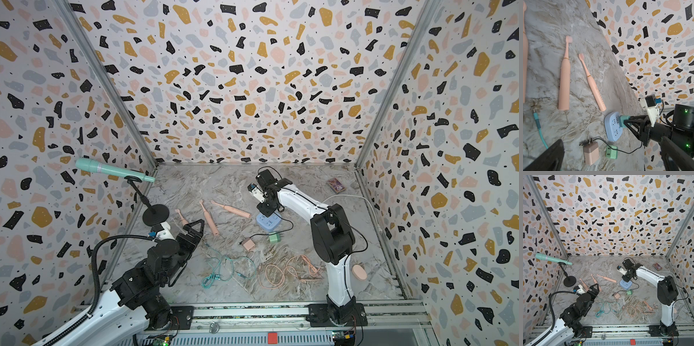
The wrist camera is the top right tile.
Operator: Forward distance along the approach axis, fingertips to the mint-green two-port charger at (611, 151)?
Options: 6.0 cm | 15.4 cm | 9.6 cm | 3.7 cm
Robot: 15.4 cm
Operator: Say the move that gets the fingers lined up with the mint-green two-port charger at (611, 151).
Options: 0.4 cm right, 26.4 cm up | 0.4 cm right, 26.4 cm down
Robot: 0.4 cm right, 26.4 cm down
